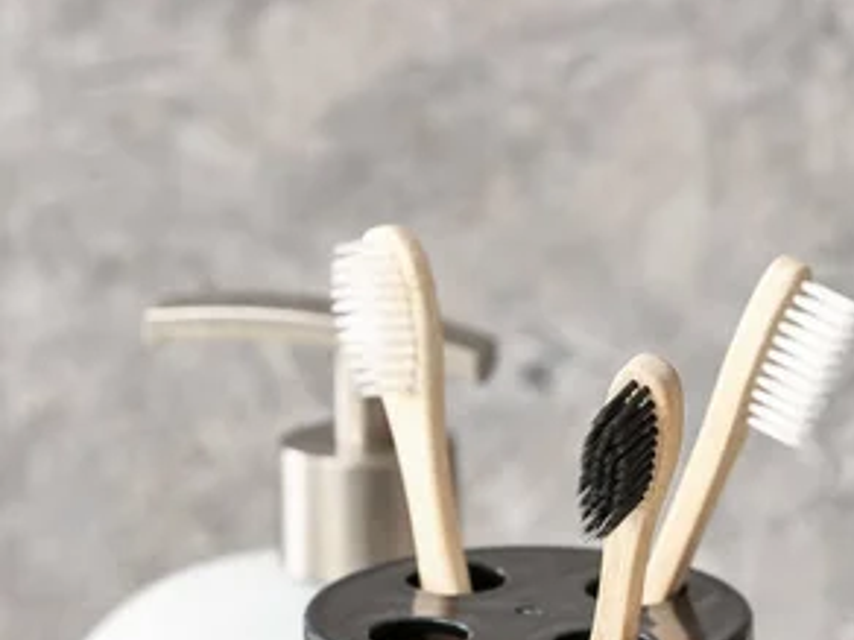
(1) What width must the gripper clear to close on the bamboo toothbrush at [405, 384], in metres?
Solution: 0.014m.
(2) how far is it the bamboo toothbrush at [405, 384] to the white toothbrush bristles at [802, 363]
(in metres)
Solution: 0.068m.
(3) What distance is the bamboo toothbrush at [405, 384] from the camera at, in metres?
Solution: 0.731m.
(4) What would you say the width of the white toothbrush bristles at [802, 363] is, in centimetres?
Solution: 1.2cm.
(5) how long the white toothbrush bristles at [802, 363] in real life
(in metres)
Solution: 0.027m.
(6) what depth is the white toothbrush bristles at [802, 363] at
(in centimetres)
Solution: 71.8cm.
